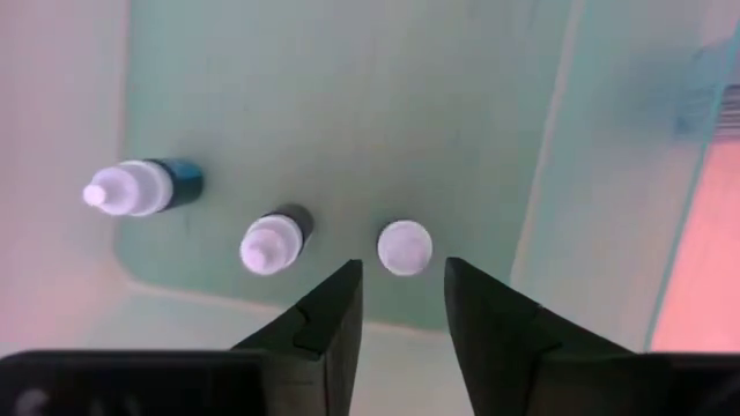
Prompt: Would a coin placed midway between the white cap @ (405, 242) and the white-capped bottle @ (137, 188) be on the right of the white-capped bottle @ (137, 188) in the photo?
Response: yes

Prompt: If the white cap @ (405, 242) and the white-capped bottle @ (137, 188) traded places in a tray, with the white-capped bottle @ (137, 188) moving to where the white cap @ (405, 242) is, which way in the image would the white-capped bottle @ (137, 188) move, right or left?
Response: right

